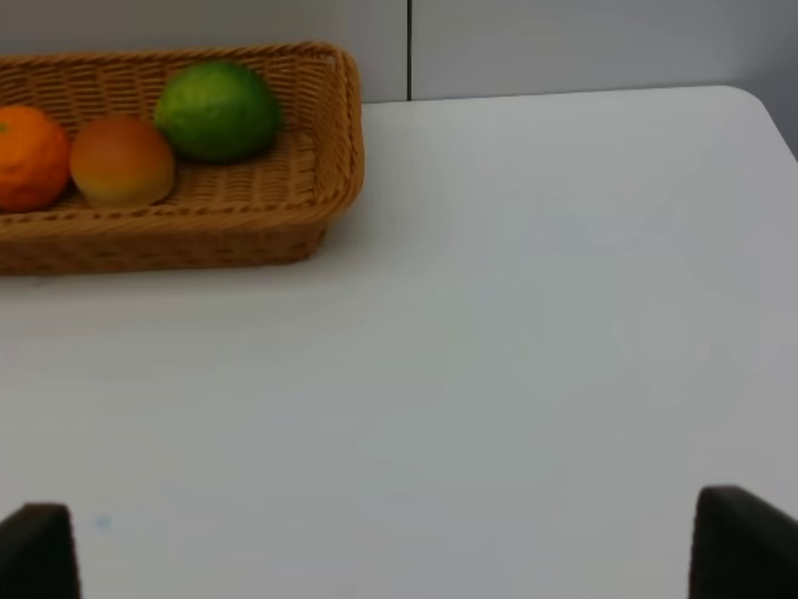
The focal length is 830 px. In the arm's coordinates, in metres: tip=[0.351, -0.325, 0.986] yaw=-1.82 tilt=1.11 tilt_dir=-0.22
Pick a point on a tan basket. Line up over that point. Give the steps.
Tan basket: at (137, 225)
Spot straight below the gripper: below the picture
Error right in the picture ≈ -0.140 m
Error up in the picture ≈ 0.302 m
Picture right, in the arm's axes = (cos(yaw), sin(yaw)) = (cos(-1.82), sin(-1.82)) = (-0.247, -0.969)
Picture up, in the arm's axes = (-sin(yaw), cos(yaw)) = (0.969, -0.247)
Move = error right × picture right + error up × picture up = -0.140 × (-0.247, -0.969) + 0.302 × (0.969, -0.247) = (0.327, 0.061) m
Target = tip + move = (0.351, -0.325) + (0.327, 0.061) = (0.678, -0.264) m
Distance to move = √(0.327² + 0.061²) = 0.333 m
Lined up before the move (within 0.02 m)? 0.333 ≥ 0.02, so no
